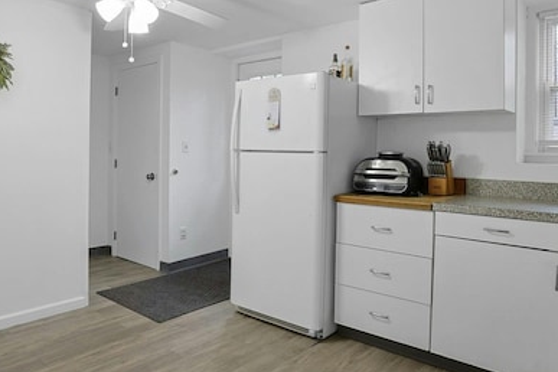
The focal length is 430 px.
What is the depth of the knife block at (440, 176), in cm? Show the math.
Edges: (440, 161), (440, 196)
True span ~ 21.9 cm
Span in pixels = 196 - 161 = 35 px
Depth = focal length * true span / span in pixels = 430 * 21.9 / 35 = 269.1 cm
